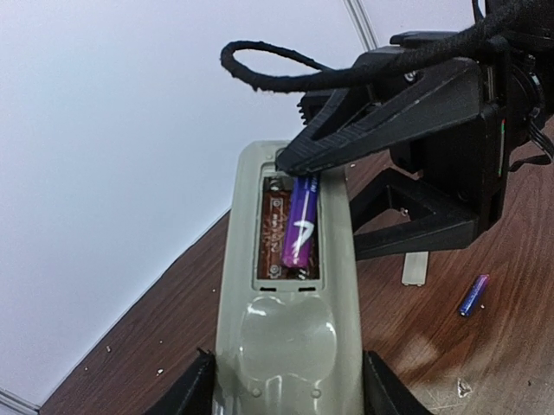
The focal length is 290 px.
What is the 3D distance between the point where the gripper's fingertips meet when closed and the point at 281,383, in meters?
0.018

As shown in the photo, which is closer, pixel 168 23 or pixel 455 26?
pixel 168 23

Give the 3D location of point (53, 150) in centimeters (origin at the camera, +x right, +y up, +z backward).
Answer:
(-35.5, 10.1, -34.2)

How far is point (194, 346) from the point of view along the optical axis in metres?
0.334

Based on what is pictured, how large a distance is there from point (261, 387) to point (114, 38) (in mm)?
496

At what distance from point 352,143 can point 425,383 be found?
0.212m

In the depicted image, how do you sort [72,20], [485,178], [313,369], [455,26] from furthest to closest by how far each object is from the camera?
[455,26] → [72,20] → [485,178] → [313,369]

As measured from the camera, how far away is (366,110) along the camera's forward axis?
12.4cm

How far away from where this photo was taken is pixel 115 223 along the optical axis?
0.435 meters

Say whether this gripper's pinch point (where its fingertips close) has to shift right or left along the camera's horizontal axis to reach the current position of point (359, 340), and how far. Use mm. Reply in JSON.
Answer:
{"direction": "right", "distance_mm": 23}

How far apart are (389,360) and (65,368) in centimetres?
60.6

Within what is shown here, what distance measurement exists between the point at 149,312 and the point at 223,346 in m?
0.408

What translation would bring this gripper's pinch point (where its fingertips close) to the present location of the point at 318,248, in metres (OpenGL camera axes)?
(0.011, 0.041, -0.010)

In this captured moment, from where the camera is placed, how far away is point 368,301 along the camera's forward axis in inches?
10.86

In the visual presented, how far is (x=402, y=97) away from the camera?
0.295 feet

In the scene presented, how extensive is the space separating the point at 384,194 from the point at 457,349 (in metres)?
0.162

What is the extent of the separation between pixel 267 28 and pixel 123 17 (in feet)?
0.894

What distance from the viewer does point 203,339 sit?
335mm

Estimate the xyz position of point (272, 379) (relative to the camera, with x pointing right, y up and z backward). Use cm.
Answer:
(-0.4, -4.8, -7.6)

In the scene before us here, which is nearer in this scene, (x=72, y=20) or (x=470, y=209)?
(x=470, y=209)

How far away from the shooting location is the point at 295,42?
1.738 ft

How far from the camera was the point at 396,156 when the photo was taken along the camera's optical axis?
15.6 centimetres

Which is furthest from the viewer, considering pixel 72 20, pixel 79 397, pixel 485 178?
pixel 79 397

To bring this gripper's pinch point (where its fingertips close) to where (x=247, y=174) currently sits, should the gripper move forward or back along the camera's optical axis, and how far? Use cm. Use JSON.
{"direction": "forward", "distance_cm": 2.8}

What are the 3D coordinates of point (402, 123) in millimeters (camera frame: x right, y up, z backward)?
(40, 31, -89)

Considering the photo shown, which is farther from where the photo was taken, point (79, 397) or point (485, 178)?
point (79, 397)

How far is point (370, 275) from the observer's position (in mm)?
295
